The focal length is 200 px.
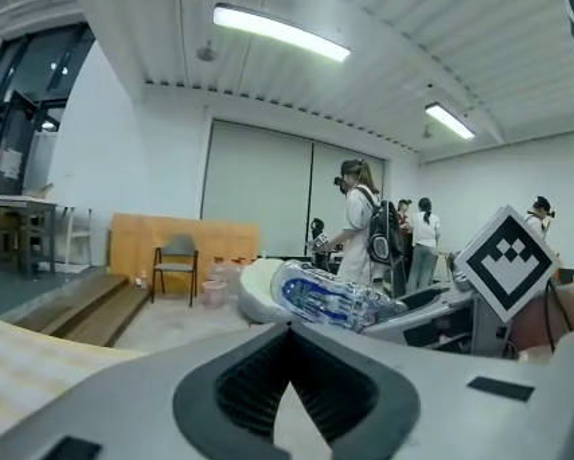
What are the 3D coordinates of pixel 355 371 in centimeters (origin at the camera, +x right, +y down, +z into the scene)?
(2.7, 5.7, 7.0)

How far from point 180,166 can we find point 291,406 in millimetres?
2881

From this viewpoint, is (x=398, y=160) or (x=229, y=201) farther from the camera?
(x=398, y=160)

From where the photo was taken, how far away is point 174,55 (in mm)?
1706

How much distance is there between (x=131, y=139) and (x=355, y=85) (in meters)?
3.111

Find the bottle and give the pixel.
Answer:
(334, 295)

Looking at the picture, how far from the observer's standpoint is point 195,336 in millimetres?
1514

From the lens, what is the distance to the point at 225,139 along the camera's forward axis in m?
2.873

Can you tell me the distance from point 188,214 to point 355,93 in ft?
9.342

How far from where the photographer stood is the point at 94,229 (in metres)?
2.102

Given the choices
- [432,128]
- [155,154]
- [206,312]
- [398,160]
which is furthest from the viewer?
[398,160]

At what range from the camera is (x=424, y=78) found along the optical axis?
177.3cm

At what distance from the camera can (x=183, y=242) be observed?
2.442 metres

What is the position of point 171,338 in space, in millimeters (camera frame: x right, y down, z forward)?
(-938, 896, 1427)

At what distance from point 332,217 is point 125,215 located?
10.546 ft

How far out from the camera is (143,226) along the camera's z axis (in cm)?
229.6

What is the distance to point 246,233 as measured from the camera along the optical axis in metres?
2.816

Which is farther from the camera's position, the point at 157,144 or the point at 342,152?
the point at 342,152
